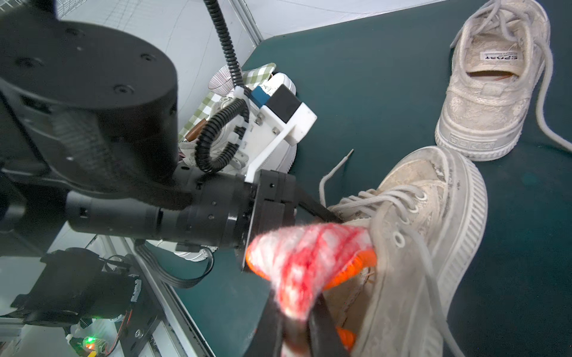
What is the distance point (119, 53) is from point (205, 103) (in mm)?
589

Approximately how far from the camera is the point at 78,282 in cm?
28.0

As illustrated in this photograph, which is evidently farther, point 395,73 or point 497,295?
point 395,73

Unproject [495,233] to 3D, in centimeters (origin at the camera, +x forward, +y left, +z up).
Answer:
(20.3, -21.3, -5.4)

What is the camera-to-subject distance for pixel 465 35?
251 millimetres

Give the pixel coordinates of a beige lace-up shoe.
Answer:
[411,235]

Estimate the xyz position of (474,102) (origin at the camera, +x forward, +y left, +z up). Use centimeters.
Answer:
(20.9, -19.6, 7.2)

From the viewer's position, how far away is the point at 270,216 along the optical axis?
5.66 inches

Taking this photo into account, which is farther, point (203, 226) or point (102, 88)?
point (203, 226)

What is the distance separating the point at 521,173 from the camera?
21.7 cm

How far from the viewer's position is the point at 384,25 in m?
0.472

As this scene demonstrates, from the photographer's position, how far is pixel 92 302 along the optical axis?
295 millimetres

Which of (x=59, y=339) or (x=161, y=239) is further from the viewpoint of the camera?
(x=59, y=339)

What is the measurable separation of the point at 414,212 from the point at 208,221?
0.513 feet

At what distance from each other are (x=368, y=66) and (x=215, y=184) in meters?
0.419

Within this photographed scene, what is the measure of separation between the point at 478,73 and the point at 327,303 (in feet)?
0.944

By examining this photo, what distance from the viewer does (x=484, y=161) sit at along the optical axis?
0.781ft

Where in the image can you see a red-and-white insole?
(306, 256)

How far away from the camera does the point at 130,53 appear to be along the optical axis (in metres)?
0.093
